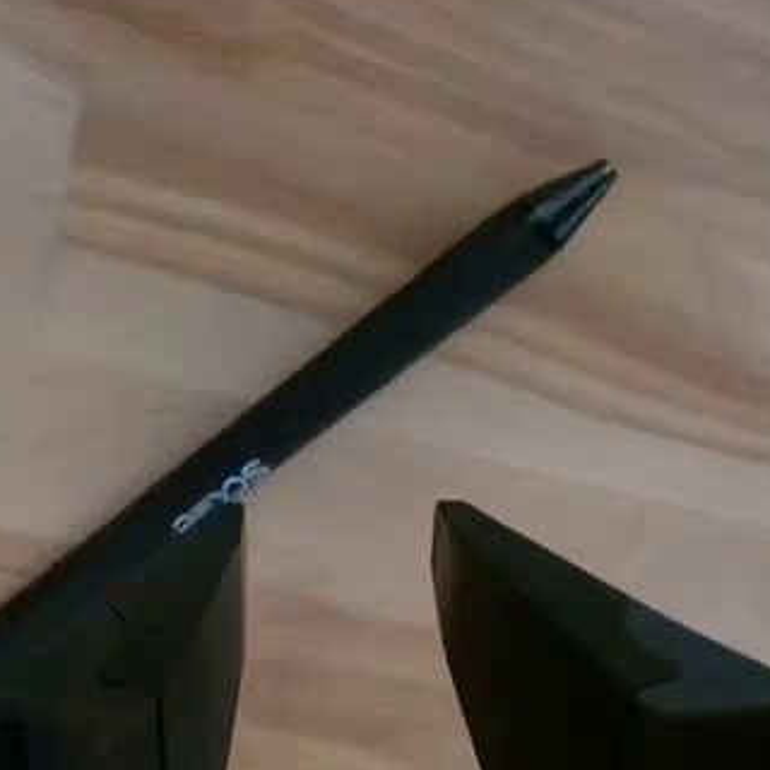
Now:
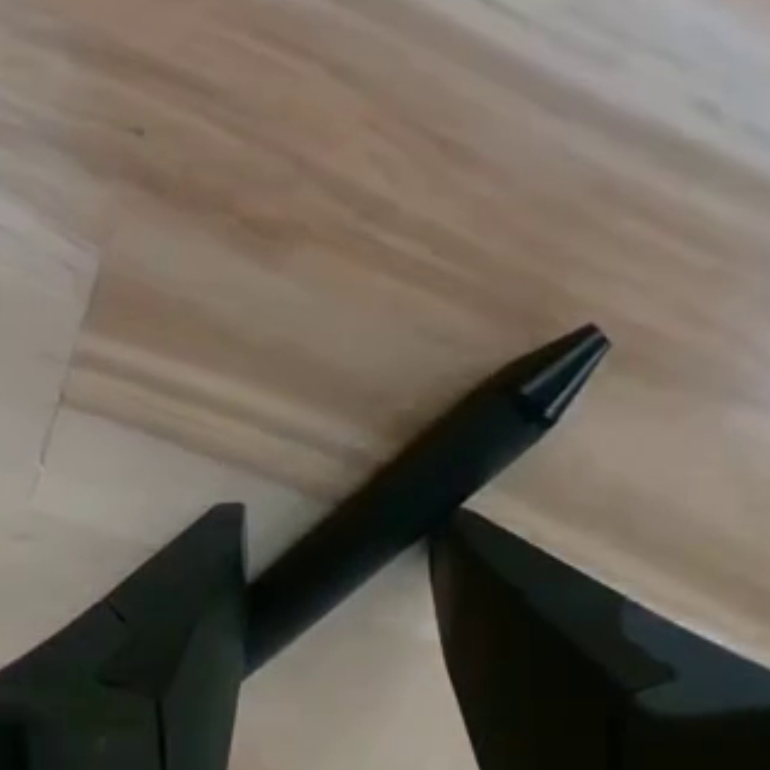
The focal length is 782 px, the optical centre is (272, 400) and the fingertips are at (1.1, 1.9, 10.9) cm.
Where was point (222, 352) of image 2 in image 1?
[216, 179]
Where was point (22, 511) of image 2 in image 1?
[35, 356]
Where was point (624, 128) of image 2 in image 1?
out of view
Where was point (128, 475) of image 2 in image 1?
[135, 310]
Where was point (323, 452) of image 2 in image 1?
[331, 274]
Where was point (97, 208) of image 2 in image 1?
[74, 43]
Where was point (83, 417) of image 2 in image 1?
[84, 253]
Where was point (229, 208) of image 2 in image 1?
[199, 31]
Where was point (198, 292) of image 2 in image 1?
[184, 119]
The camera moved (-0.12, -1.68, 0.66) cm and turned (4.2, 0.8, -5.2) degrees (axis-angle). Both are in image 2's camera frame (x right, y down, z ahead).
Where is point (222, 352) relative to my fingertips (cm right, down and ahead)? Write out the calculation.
In image 1: (216, 179)
Lens distortion: small
Corrected for the turn = (216, 179) rotated by (-4.2, -0.8, 5.2) degrees = (223, 235)
Shift in y = 235 - 352 = -117 px
Pixels from centre = 235 - 400 = -165 px
Depth = (focal length * move down - pixels from centre * move ahead) / shift = (782 * (-1.68) - (-165) * 0.66) / (-117) = (-1313.76 - (-108.9)) / (-117) = -1204.86 / (-117) = 10.3 cm
Right of the camera = (x - centre x) * depth / focal length = (222 - 272) * 10.3 / 782 = -0.7 cm
Down from the camera = (y - centre y) * depth / focal length = (352 - 400) * 10.3 / 782 = -0.6 cm
Offset = (right, down, depth) - fingertips = (-0.7, -0.6, 10.3) - (1.1, 1.9, 10.9) = (-1.8, -2.5, -0.6) cm
Between the fingers? no
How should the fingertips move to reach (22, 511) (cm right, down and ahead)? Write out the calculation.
In image 1: (35, 356)
Lens distortion: small
Corrected for the turn = (35, 356) rotated by (-4.2, -0.8, 5.2) degrees = (26, 391)
Shift in y = 391 - 511 = -120 px
Pixels from centre = 391 - 400 = -9 px
Depth = (focal length * move down - pixels from centre * move ahead) / shift = (782 * (-1.68) - (-9) * 0.66) / (-120) = (-1313.76 - (-5.94)) / (-120) = -1307.82 / (-120) = 10.9 cm
Right of the camera = (x - centre x) * depth / focal length = (22 - 272) * 10.9 / 782 = -3.5 cm
Down from the camera = (y - centre y) * depth / focal length = (511 - 400) * 10.9 / 782 = 1.5 cm
Offset = (right, down, depth) - fingertips = (-3.5, 1.5, 10.9) - (1.1, 1.9, 10.9) = (-4.6, -0.4, 0.0) cm
Between the fingers? maybe
